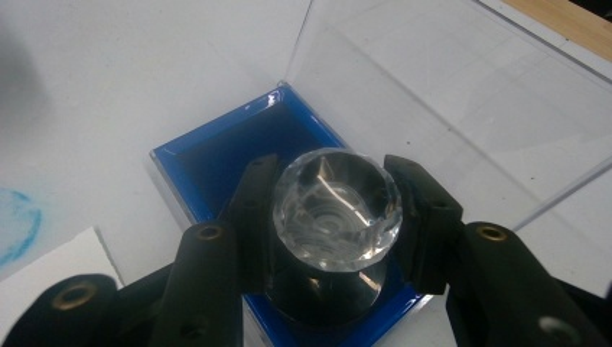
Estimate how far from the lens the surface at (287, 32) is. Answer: Maybe 23.8 cm.
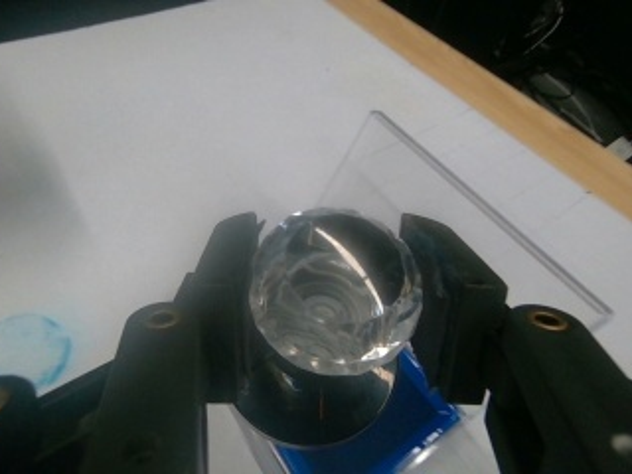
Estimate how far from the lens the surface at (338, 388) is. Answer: Maybe 9.7 cm.
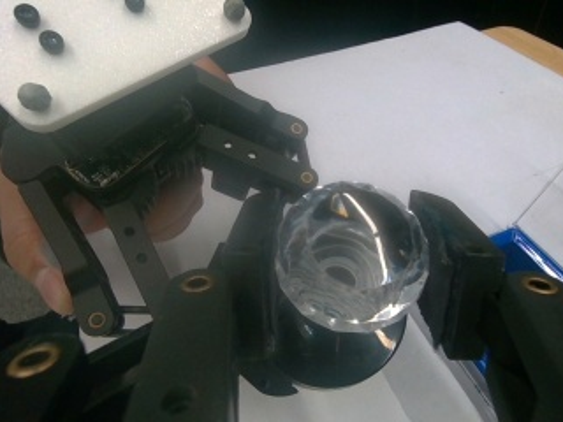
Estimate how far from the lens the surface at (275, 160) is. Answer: Maybe 15.1 cm.
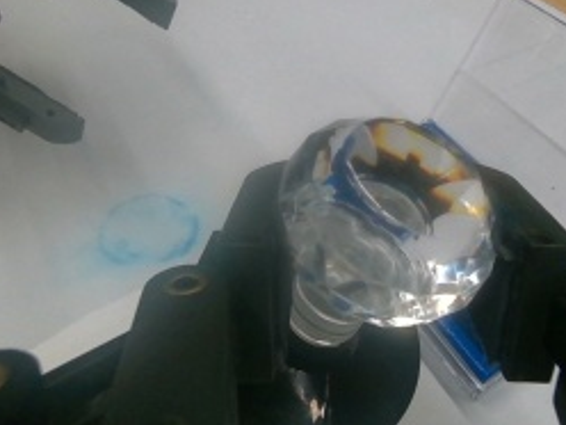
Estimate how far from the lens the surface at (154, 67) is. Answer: Maybe 34.6 cm.
